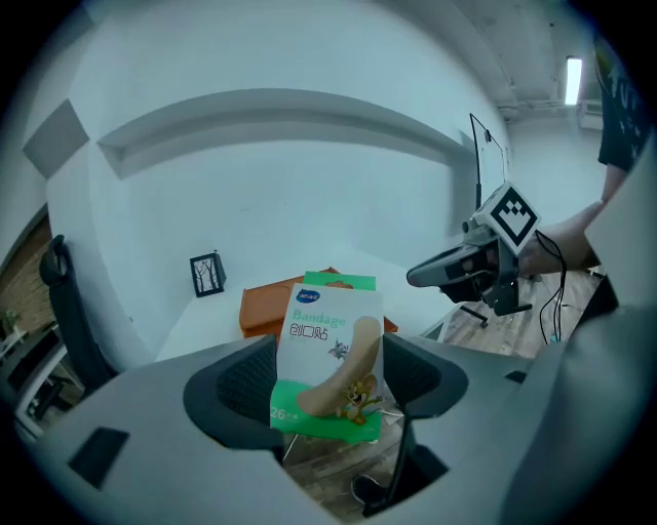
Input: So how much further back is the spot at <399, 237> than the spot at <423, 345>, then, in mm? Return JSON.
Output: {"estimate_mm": 1017}
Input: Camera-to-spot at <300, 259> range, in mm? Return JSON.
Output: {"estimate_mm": 816}
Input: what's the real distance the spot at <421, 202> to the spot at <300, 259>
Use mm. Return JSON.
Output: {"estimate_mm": 1049}
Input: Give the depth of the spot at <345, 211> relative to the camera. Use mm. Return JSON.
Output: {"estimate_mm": 857}
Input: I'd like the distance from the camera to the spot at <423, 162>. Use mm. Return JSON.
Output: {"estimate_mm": 1017}
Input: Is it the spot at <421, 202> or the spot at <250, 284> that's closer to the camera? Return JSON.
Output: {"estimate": "spot at <250, 284>"}
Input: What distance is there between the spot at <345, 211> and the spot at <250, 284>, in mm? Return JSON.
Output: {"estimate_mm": 621}
